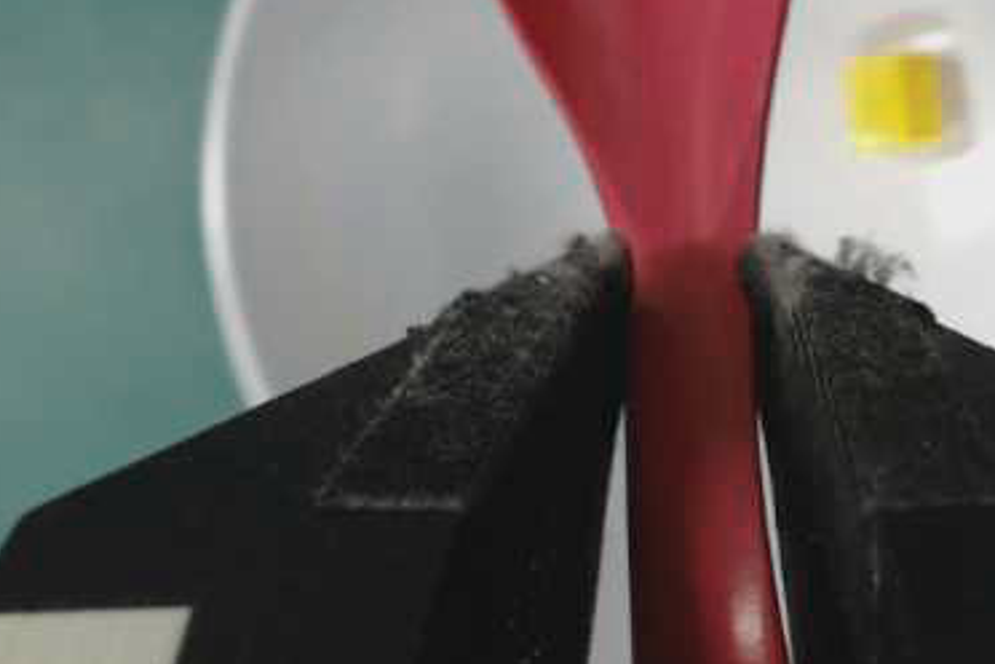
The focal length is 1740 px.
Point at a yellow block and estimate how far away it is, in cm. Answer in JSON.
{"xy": [897, 111], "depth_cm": 27.8}
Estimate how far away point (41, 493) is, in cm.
31.2
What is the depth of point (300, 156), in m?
0.247
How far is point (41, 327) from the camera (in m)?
0.313
